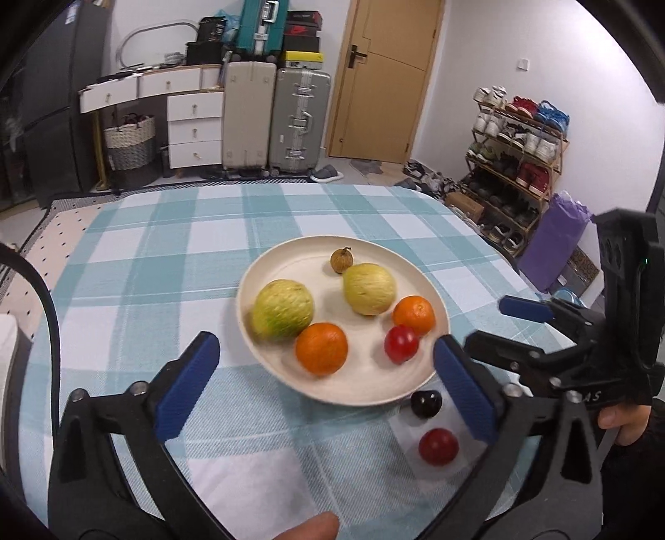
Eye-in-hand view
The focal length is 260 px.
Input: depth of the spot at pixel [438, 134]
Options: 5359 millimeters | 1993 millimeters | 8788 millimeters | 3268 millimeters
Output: 1993 millimeters
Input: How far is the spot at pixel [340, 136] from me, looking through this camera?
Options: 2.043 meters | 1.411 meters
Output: 2.043 meters
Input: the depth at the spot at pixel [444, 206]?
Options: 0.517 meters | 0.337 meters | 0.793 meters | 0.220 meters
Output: 0.517 meters
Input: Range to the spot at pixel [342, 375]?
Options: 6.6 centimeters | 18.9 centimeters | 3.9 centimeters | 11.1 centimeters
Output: 18.9 centimeters
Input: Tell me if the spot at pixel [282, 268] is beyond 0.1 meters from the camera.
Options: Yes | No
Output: Yes
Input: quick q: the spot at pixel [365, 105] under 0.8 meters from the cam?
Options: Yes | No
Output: No
